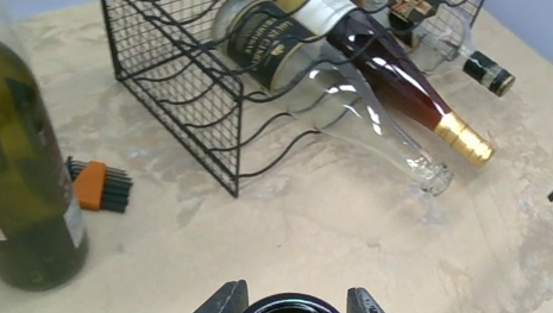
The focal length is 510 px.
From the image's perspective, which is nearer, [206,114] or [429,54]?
[206,114]

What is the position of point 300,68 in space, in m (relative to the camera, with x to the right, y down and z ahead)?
(0.025, -0.086, 0.519)

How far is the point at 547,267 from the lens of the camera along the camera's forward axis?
1.609 ft

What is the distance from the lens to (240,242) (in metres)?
0.47

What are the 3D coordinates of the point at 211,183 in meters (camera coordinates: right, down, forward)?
(-0.062, 0.028, 0.507)

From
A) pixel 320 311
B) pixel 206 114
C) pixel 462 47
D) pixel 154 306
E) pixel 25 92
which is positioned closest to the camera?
pixel 320 311

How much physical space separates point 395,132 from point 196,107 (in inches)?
8.45

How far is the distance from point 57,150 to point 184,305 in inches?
6.32

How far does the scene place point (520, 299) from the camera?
0.46 meters

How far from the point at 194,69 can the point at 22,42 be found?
189mm

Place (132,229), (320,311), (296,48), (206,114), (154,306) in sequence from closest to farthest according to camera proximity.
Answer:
(320,311) < (154,306) < (132,229) < (296,48) < (206,114)

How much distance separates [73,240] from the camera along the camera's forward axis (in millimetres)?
399

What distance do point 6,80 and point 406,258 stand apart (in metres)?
0.35

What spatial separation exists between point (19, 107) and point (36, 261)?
0.14m

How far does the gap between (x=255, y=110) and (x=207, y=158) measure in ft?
0.28

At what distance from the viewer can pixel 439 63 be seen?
62.1cm

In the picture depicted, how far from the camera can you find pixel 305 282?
0.45 meters

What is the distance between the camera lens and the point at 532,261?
0.49 metres

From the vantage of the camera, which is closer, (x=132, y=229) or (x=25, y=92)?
(x=25, y=92)

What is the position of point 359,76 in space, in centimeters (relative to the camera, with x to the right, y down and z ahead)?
(8.5, -8.0, 52.5)

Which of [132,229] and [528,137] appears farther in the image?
[528,137]

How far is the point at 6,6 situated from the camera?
0.62 meters

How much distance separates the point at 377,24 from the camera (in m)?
0.58
